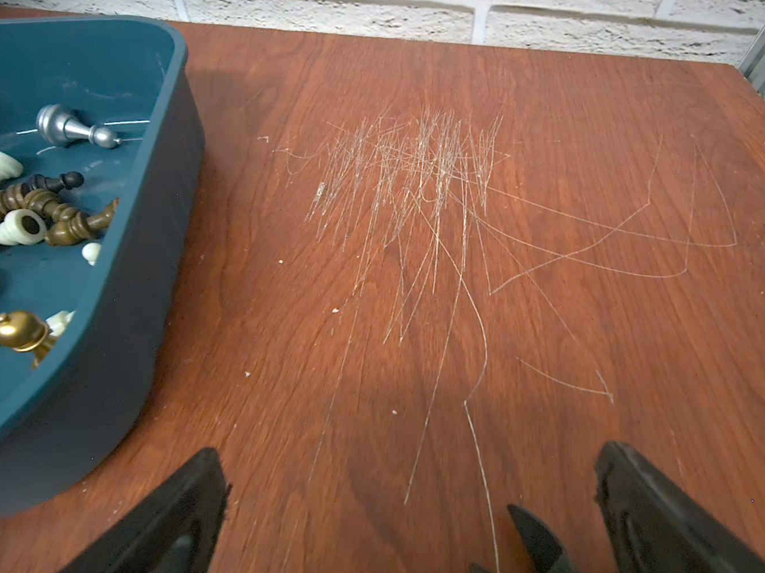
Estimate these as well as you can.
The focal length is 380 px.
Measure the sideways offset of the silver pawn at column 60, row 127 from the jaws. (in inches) 9 in left
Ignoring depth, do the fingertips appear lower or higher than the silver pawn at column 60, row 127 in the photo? lower
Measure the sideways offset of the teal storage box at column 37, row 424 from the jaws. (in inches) 4 in left
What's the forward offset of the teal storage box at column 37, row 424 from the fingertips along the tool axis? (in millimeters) 14 mm
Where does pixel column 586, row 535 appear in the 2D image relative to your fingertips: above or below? below
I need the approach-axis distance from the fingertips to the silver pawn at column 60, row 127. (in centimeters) 18 cm
